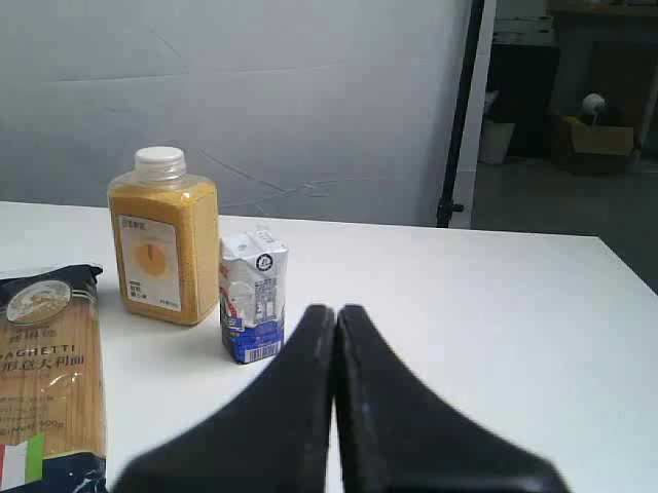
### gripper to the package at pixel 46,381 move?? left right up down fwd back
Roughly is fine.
0.20 metres to the left, then 0.16 metres down, then 0.20 metres forward

